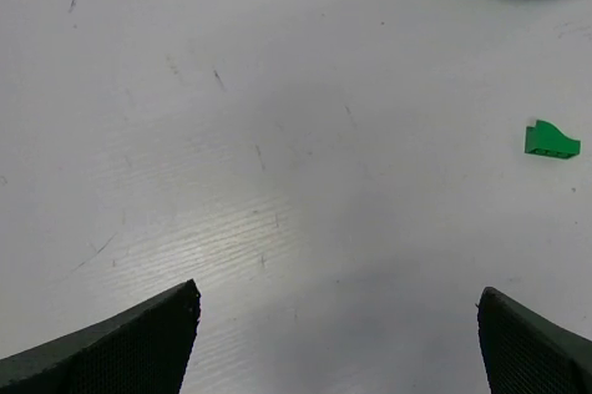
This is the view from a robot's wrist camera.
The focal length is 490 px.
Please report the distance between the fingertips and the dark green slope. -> 0.232 metres
